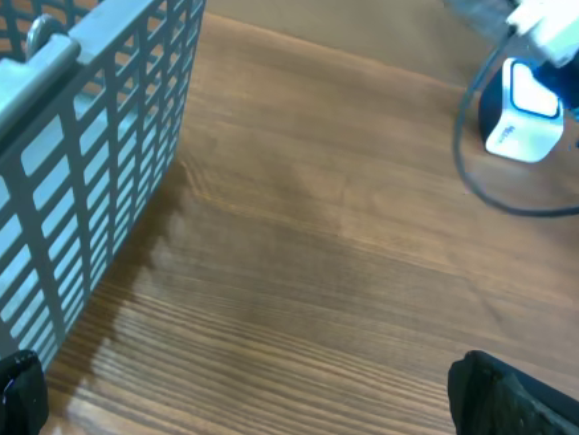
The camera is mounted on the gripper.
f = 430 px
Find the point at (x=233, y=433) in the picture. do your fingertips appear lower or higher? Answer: The fingertips are higher in the picture.
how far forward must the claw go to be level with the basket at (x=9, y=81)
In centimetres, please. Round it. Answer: 7 cm forward.
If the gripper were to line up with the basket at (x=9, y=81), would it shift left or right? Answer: Should be left.
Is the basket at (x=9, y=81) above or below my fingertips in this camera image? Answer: The basket at (x=9, y=81) appears above the fingertips in the camera image.
